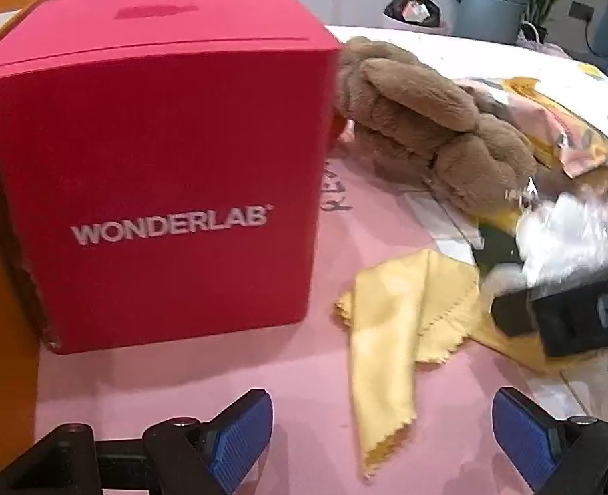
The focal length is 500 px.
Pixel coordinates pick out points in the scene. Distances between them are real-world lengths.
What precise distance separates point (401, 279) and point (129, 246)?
11.9cm

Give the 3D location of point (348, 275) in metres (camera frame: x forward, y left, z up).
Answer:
(0.261, -0.023, -0.015)

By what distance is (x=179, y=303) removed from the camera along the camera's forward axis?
0.20 meters

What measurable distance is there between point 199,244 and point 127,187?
3.9cm

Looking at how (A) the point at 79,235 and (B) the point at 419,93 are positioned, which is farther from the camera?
(B) the point at 419,93

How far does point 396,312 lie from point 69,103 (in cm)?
15.1

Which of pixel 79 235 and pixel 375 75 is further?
pixel 375 75

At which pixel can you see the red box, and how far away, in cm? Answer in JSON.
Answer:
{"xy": [153, 166], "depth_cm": 15.8}

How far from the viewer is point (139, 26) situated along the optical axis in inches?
6.03

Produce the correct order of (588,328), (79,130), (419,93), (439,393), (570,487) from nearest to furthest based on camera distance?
1. (570,487)
2. (588,328)
3. (79,130)
4. (439,393)
5. (419,93)

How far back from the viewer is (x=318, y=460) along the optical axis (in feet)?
0.59

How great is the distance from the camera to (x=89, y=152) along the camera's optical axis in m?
0.15

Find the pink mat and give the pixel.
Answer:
[273,387]

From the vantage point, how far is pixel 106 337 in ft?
0.67

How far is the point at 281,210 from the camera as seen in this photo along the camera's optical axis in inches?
7.32

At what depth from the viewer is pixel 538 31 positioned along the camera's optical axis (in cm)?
184.1

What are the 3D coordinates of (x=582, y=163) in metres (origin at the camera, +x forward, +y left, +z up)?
(0.272, -0.168, 0.054)

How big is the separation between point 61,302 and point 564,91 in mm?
596

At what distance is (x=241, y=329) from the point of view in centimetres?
22.5
